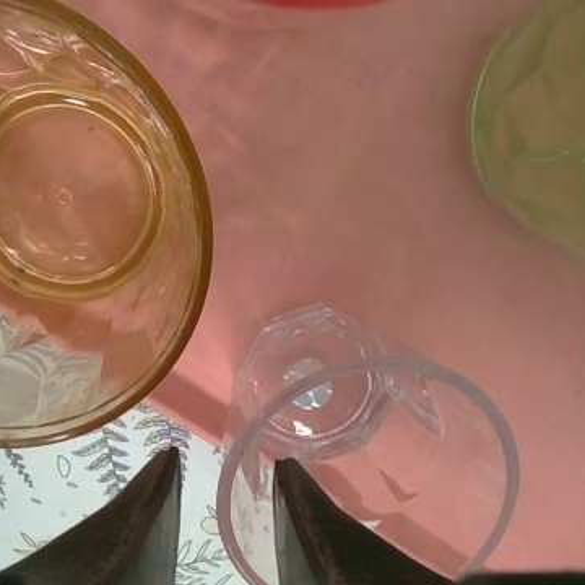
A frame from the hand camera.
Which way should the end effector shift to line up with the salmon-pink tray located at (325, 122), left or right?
Looks like right.

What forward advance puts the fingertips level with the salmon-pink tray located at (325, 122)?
Around 83 millimeters forward.

